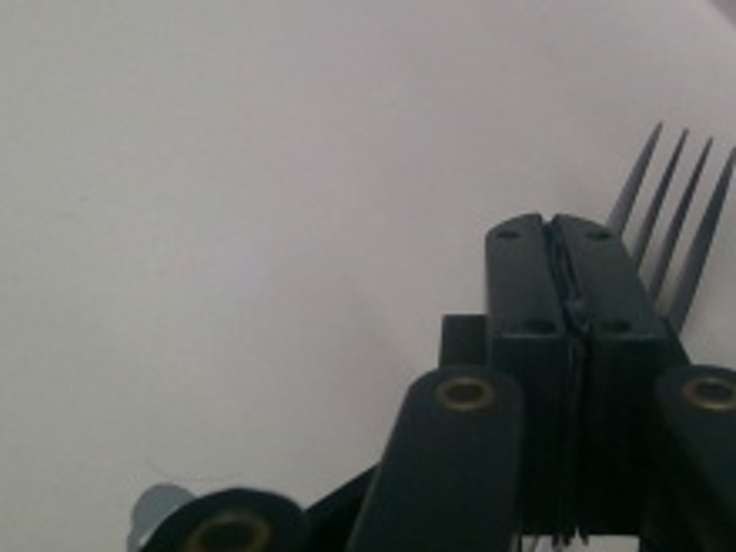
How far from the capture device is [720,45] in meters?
0.168

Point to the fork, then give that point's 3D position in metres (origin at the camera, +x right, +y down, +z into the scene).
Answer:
(680, 209), at (0.072, -0.015, 0.159)

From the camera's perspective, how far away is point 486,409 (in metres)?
0.066

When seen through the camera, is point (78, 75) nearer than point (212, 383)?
No

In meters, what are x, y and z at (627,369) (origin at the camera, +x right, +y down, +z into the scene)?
(0.026, 0.010, 0.071)

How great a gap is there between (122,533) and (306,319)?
0.057m

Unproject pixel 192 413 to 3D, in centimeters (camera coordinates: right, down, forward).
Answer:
(-3.7, 2.9, 16.7)

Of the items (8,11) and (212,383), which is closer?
(212,383)

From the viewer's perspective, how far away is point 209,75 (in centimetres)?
19.0

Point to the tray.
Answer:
(108, 165)

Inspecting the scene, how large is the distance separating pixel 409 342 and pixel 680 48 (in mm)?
99

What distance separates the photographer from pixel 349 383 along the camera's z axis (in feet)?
0.534

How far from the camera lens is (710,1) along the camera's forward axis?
169 millimetres

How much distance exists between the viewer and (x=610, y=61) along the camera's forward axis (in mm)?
172

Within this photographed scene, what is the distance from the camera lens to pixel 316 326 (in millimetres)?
168

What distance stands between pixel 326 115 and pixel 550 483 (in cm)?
12.7

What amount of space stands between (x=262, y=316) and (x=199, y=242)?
0.024 meters

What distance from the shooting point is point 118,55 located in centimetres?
19.6
